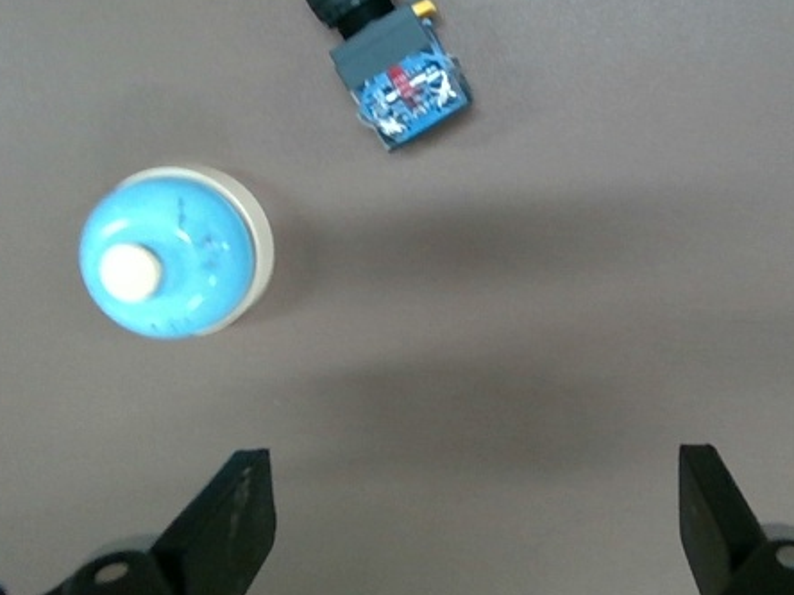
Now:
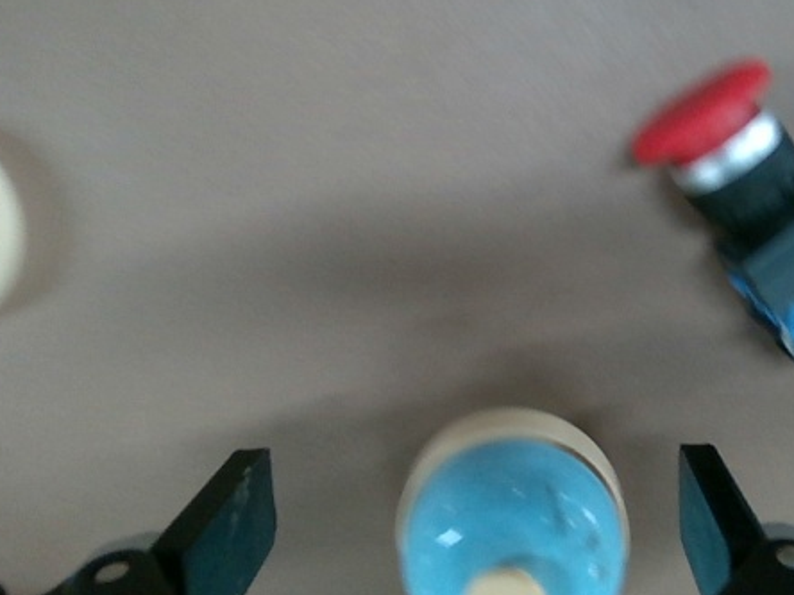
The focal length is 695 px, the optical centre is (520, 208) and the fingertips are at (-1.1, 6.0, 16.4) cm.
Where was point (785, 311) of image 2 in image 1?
[360, 91]
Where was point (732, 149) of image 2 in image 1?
out of view
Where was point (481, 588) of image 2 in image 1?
[118, 248]
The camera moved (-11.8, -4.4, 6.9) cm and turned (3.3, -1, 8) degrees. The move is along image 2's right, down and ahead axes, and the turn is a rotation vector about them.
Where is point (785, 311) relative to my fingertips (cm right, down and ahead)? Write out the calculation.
Match in image 1: (360, 91)
Lens distortion: small
Corrected for the turn = (360, 91) rotated by (-3.3, 1, -8) degrees = (362, 154)
Disparity in x = 362 - 785 = -423 px
Pixels from centre = 362 - 520 = -158 px
Depth = (focal length · move right - pixels from centre · move ahead) / disparity = (695 · (-11.8) - (-158) · 6.9) / (-423) = (-8201 - (-1090.2)) / (-423) = -7110.8 / (-423) = 16.8 cm
Right of the camera = (x - centre x) · depth / focal length = (785 - 520) · 16.8 / 695 = 6.4 cm
Down from the camera = (y - centre y) · depth / focal length = (311 - 208) · 16.8 / 695 = 2.5 cm
From the fingertips = (right, down, depth) - fingertips = (6.4, 2.5, 16.8) - (-1.1, 6.0, 16.4) = (7.5, -3.5, 0.4) cm
Between the fingers? no
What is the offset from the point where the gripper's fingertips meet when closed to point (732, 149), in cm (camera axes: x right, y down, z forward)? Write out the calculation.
Match in image 1: out of view, so can't triangulate
Depth by eye ≈ 16.0 cm
Right of the camera = (x - centre x) · depth / focal length = (732 - 520) · 16.0 / 695 = 4.9 cm
Down from the camera = (y - centre y) · depth / focal length = (149 - 208) · 16.0 / 695 = -1.4 cm
From the fingertips = (right, down, depth) - fingertips = (4.9, -1.4, 16.0) - (-1.1, 6.0, 16.4) = (6.0, -7.4, -0.4) cm
Between the fingers? no
